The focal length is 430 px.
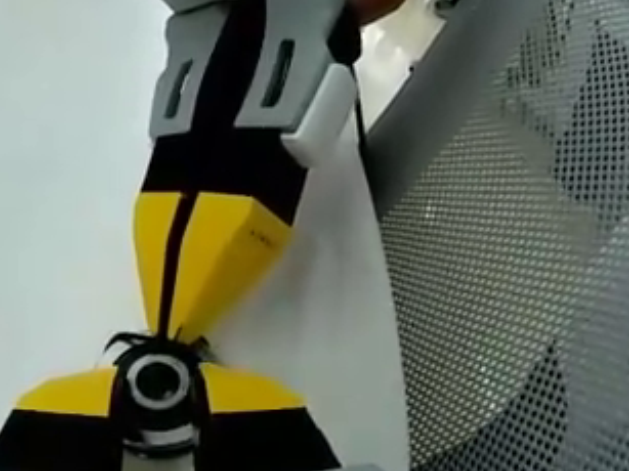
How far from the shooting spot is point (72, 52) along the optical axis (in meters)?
0.29

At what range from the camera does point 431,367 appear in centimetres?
18.6

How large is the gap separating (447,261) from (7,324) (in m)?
0.20

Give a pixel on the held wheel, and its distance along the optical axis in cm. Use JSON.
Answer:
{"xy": [158, 390], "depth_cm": 11.9}

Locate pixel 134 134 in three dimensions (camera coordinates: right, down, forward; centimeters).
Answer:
(-10.2, -5.8, 22.8)

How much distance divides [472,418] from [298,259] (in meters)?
0.10

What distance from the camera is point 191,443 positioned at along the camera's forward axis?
11.7cm

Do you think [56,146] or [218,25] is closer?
[218,25]

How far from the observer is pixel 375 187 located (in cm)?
27.6

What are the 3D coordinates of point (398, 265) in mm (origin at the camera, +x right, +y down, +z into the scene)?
(47, 17, 239)

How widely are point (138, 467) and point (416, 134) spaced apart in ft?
0.72

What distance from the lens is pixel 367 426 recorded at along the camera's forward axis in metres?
0.15

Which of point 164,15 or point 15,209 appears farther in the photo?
point 164,15

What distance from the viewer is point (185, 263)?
0.13 m

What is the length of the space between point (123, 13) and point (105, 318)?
1.148 ft

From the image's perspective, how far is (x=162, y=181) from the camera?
5.42 inches

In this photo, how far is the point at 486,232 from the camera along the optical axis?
0.20 m

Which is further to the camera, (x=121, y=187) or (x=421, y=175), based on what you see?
(x=421, y=175)
